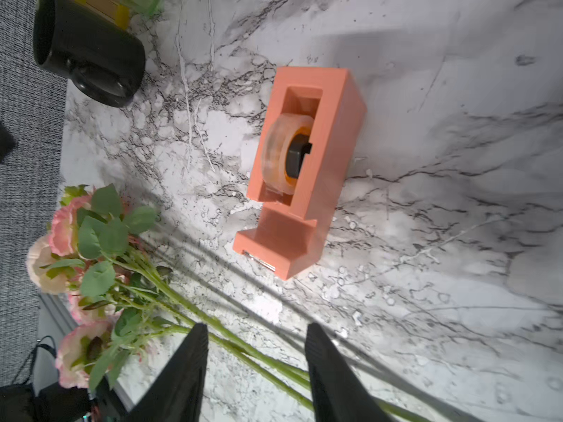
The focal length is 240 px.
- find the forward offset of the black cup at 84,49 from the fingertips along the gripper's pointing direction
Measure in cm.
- About 25.8 centimeters along the axis.
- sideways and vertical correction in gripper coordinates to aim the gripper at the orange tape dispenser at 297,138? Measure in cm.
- Move 2.2 centimeters right and 5.9 centimeters up.
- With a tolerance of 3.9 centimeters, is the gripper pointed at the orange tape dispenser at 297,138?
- No
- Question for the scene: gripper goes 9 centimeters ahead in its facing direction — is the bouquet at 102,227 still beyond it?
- Yes
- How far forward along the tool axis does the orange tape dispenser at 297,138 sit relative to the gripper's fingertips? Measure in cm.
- 7.8 centimeters along the approach axis.
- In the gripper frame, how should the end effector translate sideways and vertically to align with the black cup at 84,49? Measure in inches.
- You'd move 8.1 inches left and 4.6 inches up.
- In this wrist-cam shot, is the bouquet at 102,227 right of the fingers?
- No
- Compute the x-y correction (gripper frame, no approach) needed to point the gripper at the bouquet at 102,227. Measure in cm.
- Go 17.1 centimeters left and 4.7 centimeters down.
